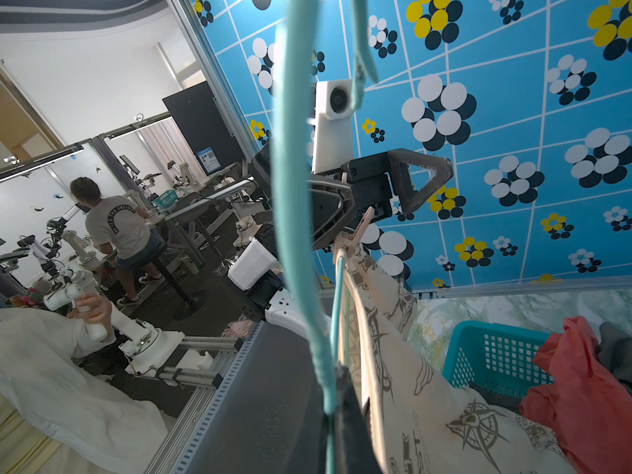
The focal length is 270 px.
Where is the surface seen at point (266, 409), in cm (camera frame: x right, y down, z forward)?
(-11.6, 38.2, 63.9)

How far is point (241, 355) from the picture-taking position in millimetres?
800

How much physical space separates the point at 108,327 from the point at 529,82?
117.9 cm

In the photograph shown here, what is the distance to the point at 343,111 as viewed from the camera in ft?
0.828

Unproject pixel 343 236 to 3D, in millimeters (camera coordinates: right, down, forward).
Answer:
(26, -1, 244)

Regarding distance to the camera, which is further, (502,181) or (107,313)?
(107,313)

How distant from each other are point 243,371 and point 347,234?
0.664 metres

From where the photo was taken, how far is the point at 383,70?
53.7 centimetres

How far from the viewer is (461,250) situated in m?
0.708

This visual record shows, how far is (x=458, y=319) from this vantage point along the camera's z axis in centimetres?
64.6

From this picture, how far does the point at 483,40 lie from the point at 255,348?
87.3 cm

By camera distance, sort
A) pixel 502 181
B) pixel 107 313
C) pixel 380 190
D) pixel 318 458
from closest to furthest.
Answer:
pixel 318 458, pixel 380 190, pixel 502 181, pixel 107 313

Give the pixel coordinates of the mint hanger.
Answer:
(292,164)

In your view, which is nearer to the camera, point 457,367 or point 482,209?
point 457,367

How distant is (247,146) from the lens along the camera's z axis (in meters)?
0.692

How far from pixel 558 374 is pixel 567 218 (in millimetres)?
359

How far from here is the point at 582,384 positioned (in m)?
0.375

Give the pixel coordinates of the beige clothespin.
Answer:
[356,229]

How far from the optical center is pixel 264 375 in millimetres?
717
